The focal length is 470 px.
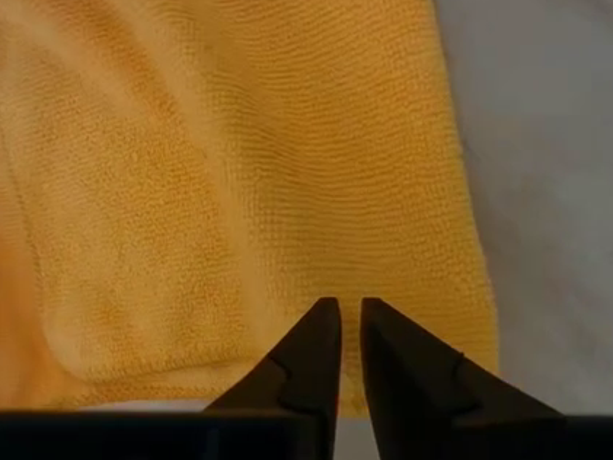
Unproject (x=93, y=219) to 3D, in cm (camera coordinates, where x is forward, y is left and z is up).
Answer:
(17.0, 7.6, 0.4)

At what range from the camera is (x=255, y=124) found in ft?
0.463

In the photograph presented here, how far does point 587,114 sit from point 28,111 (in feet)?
0.605

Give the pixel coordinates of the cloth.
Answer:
(353, 325)

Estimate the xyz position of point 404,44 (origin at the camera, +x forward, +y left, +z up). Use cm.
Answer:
(12.8, -2.6, 5.0)

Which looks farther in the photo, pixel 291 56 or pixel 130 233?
pixel 130 233

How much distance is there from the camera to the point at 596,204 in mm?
117

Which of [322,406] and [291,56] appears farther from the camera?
[291,56]

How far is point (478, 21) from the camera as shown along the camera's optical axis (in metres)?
0.123

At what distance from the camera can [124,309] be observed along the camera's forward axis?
0.168 m

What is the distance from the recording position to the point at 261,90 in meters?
0.142

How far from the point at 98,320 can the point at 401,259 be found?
11.3 cm

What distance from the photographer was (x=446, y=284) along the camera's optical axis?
0.422 ft

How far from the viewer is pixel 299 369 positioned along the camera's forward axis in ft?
0.226

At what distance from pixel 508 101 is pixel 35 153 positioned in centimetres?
16.3

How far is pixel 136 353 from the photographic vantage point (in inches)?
6.49

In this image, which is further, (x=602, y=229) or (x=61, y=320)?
(x=61, y=320)

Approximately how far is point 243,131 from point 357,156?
3.5 cm
